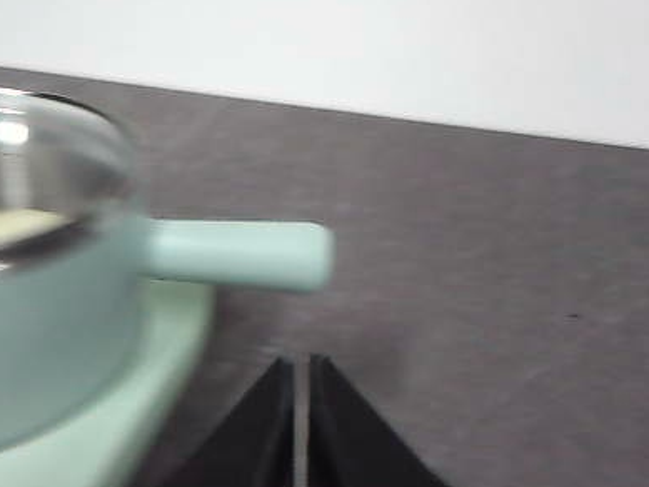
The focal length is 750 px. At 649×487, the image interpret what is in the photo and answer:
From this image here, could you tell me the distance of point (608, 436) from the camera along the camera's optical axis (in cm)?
39.8

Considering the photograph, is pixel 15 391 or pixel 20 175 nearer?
pixel 15 391

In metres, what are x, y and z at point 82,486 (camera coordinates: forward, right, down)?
(0.281, -0.089, 0.089)

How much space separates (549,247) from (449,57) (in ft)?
0.790

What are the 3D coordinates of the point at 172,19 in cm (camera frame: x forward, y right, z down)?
(74.2, -15.3, -22.6)

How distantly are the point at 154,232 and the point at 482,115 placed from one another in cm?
48.5

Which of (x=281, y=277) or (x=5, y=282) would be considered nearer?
(x=5, y=282)

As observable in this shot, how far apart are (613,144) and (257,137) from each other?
1.099 feet

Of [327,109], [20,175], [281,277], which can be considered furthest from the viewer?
[327,109]

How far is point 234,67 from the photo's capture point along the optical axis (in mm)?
755

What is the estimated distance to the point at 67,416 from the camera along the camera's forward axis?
304 millimetres

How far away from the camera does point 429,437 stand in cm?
38.8

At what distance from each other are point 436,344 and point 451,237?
4.98 inches

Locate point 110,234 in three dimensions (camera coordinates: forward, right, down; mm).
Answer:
(289, -83, -4)

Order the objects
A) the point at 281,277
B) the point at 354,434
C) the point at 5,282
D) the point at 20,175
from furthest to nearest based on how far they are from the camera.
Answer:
1. the point at 20,175
2. the point at 281,277
3. the point at 5,282
4. the point at 354,434

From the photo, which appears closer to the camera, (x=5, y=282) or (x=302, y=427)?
(x=5, y=282)

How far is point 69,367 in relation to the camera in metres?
0.295

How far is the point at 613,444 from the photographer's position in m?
0.394

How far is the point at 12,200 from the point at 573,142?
0.537m

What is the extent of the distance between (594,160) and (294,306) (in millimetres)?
354

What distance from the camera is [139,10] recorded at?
745mm

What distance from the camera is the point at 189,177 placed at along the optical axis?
2.006ft

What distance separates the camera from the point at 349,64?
2.391 ft
